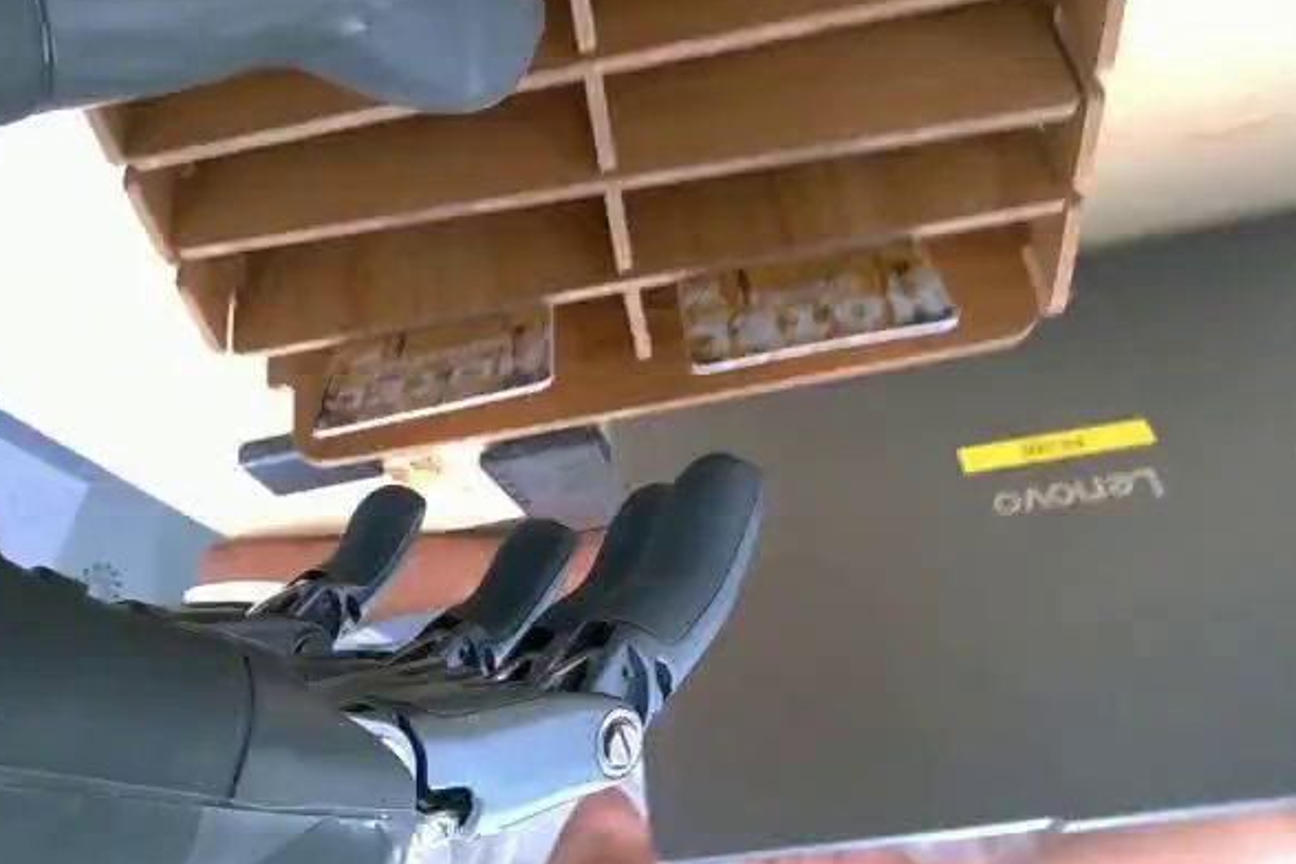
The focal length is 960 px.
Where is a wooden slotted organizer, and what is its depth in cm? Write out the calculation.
Pixel: (814, 82)
Edges: (156, 235), (1103, 71)
Apparent size = √((1103 - 156)² + (235 - 71)²) = 961 px
Real size ≈ 20.5 cm
Depth = focal length × real size / apparent size = 960 × 20.5 / 961 = 20.5 cm
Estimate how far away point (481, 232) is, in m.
0.237
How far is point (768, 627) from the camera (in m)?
0.357
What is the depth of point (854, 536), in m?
0.372
